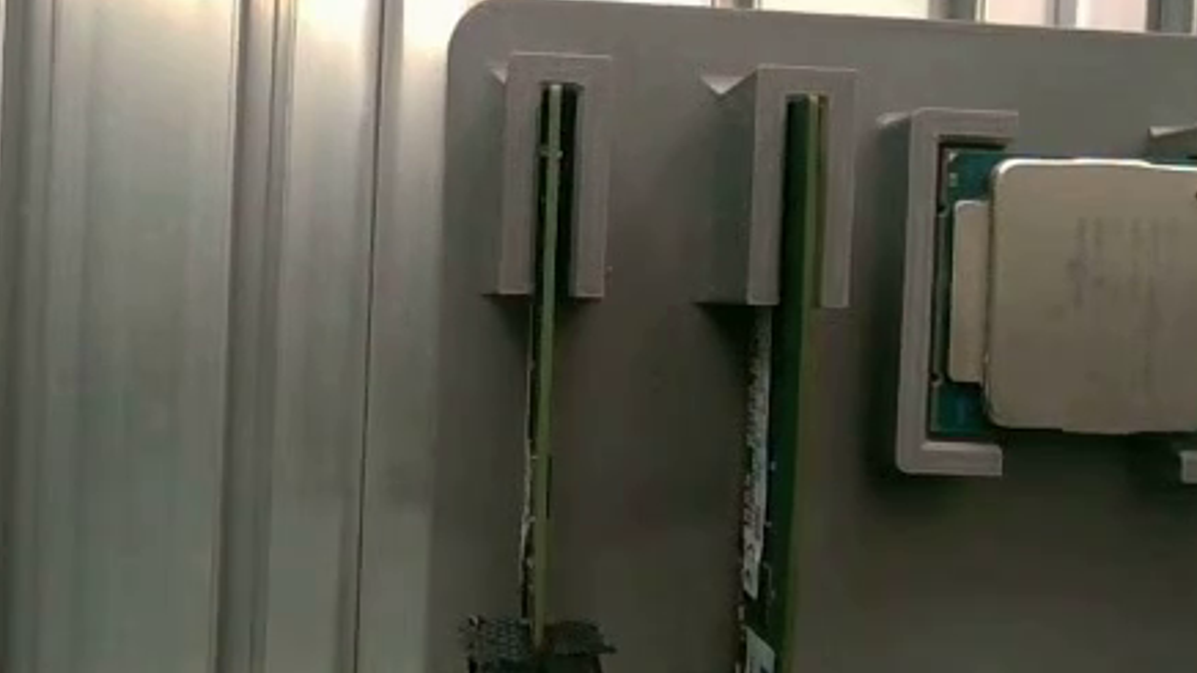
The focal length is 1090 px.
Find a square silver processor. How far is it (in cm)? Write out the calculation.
Pixel: (1105, 311)
Edge pixels: (1099, 433), (1112, 159)
Span in pixels = sqrt((1112 - 1099)^2 + (433 - 159)^2) = 274 px
Physical span ≈ 4.4 cm
Depth = focal length * physical span / span in pixels = 1090 * 4.4 / 274 = 17.5 cm
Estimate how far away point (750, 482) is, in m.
0.177
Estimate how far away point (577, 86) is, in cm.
15.9
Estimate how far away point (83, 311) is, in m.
0.185
